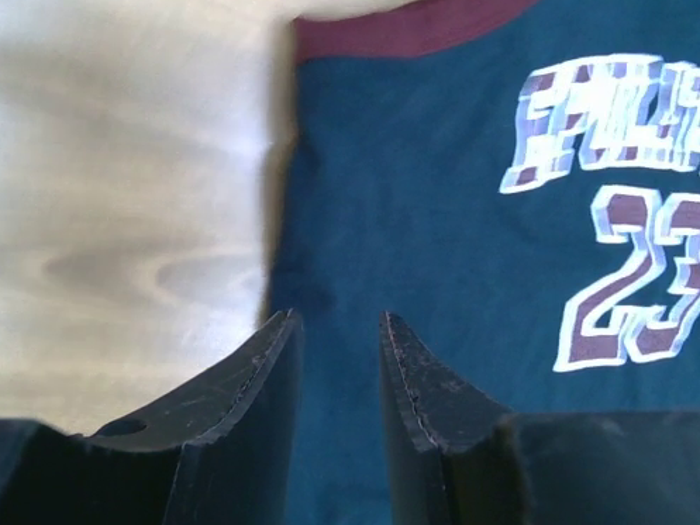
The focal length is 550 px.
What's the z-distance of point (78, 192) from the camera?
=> 17.1 cm
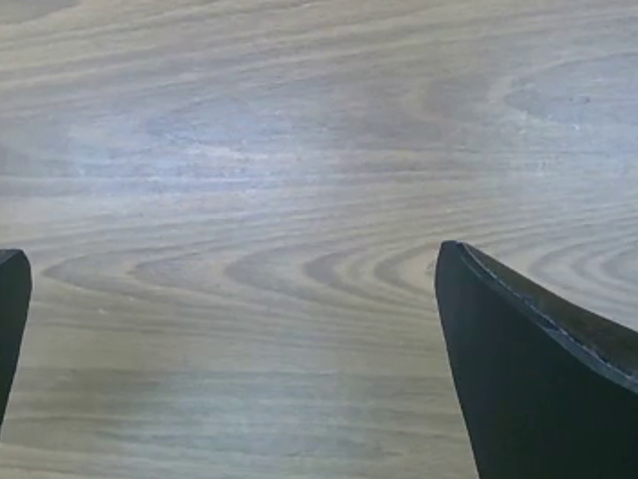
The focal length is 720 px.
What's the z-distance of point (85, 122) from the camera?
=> 32.5 cm
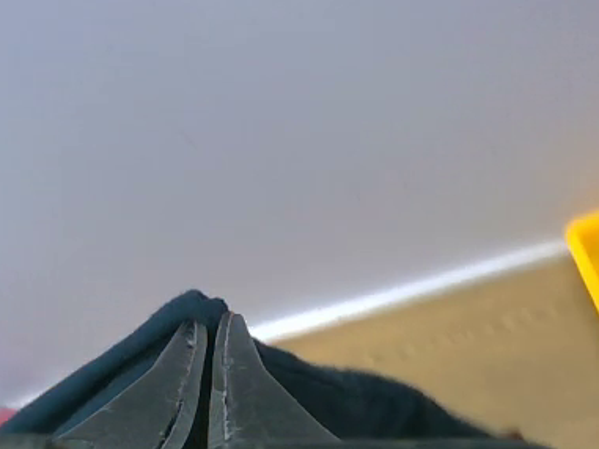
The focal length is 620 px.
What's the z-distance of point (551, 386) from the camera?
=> 61.9 cm
